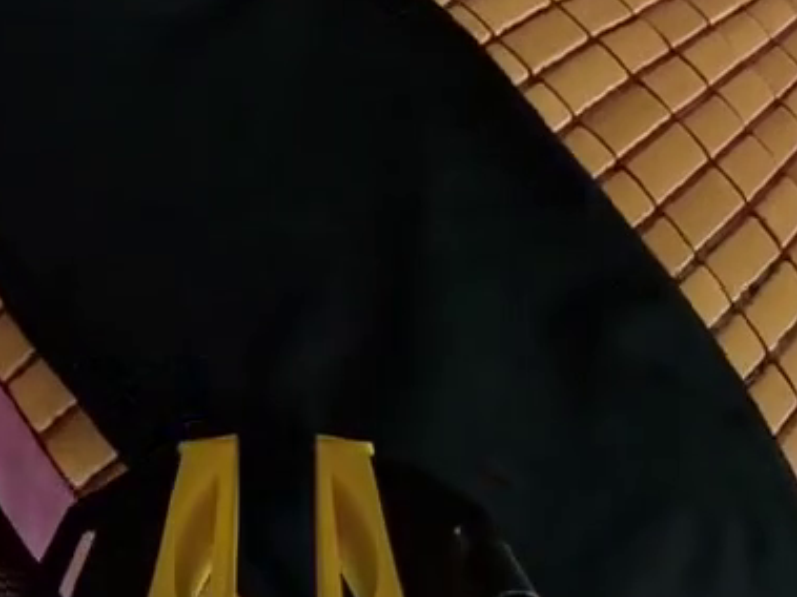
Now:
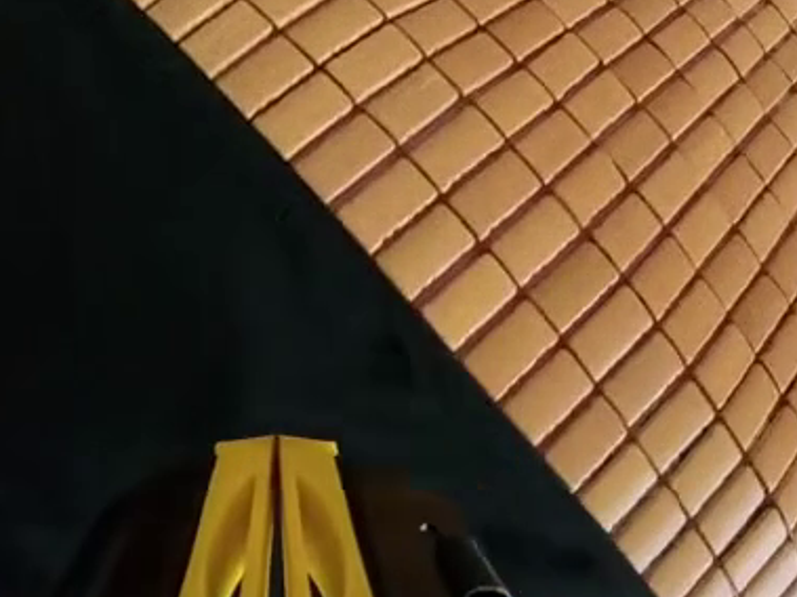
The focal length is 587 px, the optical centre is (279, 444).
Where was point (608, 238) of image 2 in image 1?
[657, 88]
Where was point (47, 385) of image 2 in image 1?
[116, 173]
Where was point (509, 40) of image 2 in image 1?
out of view
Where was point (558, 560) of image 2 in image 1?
[635, 370]
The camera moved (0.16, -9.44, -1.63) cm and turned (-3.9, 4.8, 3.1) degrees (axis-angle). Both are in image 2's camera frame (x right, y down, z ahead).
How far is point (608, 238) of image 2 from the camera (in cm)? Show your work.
Match in image 1: (657, 88)
Lens distortion: too large to triangulate
Depth ≈ 22.4 cm
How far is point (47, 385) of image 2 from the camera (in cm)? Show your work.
Match in image 1: (116, 173)
Lens distortion: too large to triangulate
Depth ≈ 21.6 cm
